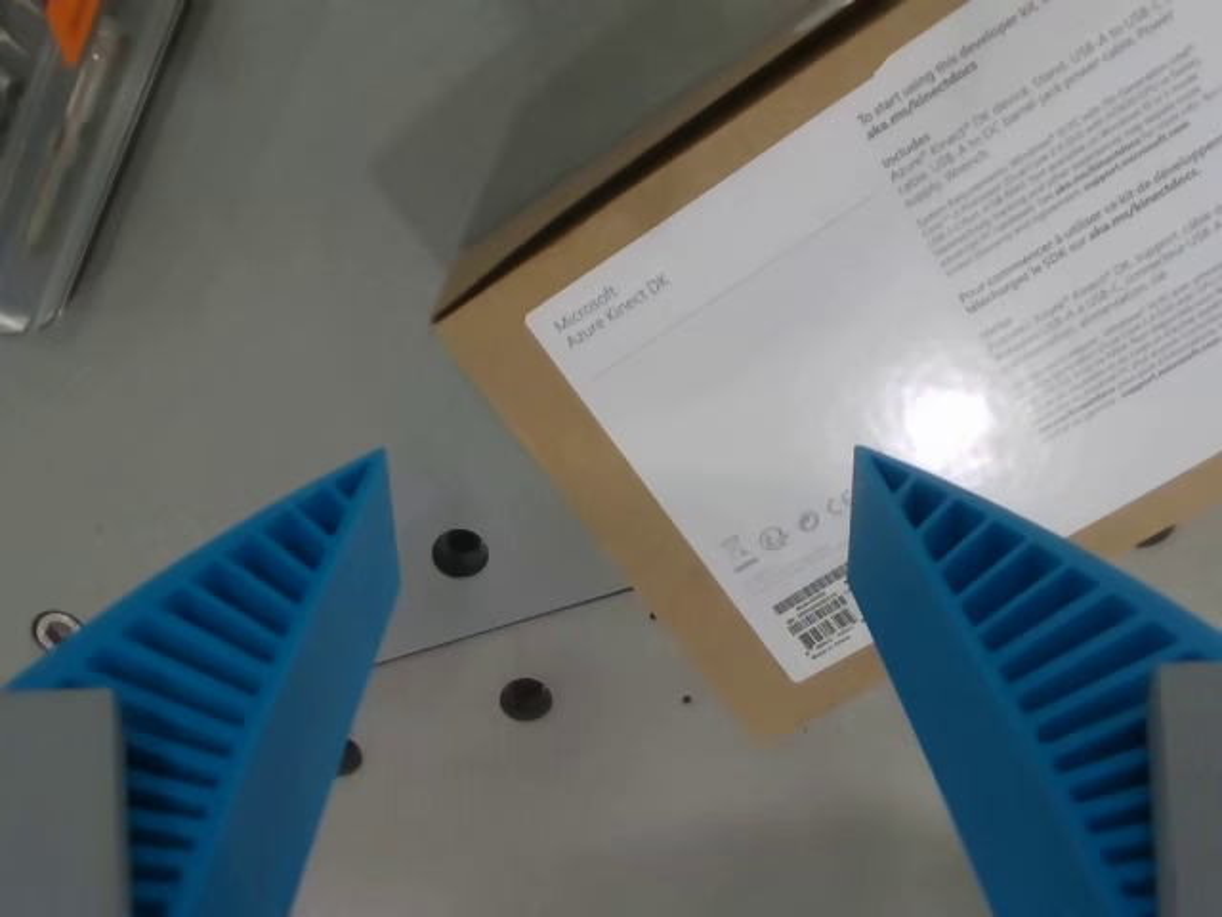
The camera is 32.5 cm above the work surface.
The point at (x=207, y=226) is 0.0 cm above the work surface.
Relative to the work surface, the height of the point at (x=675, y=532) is 6.2 cm.
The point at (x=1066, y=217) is 6.2 cm above the work surface.
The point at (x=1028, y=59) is 6.1 cm above the work surface.
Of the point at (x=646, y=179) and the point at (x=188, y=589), the point at (x=646, y=179) is lower.
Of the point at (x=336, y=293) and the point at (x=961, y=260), the point at (x=961, y=260) is higher.
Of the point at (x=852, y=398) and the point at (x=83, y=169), the point at (x=852, y=398) is higher.
